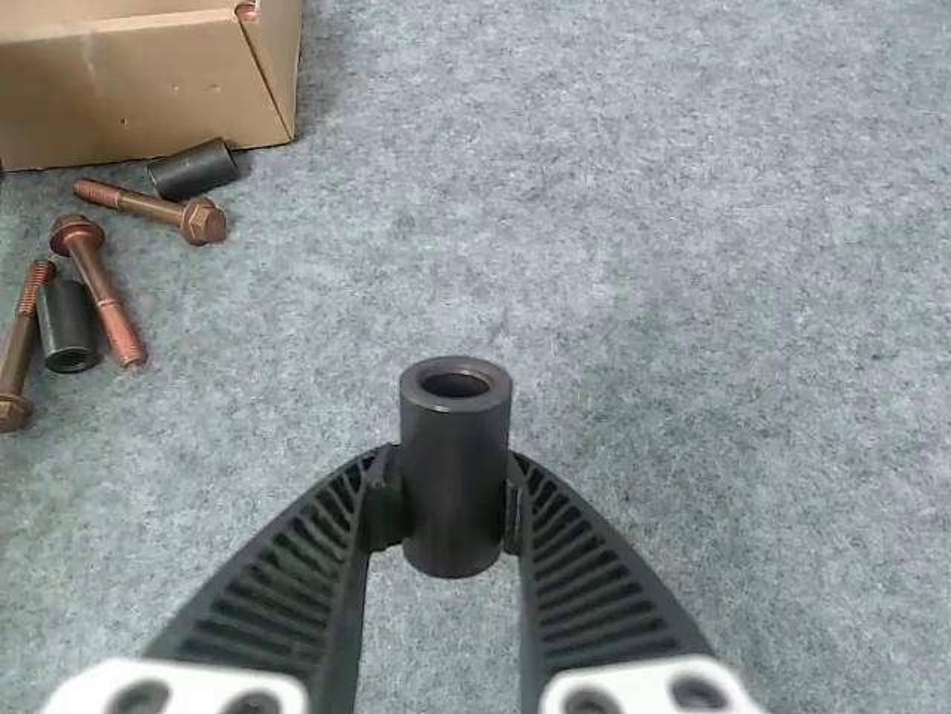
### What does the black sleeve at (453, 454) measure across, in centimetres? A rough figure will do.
2 centimetres

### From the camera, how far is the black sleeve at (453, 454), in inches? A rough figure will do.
4 inches

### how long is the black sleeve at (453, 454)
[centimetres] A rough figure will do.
4 centimetres

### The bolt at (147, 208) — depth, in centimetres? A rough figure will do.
29 centimetres

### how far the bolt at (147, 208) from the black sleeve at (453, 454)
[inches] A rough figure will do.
9 inches

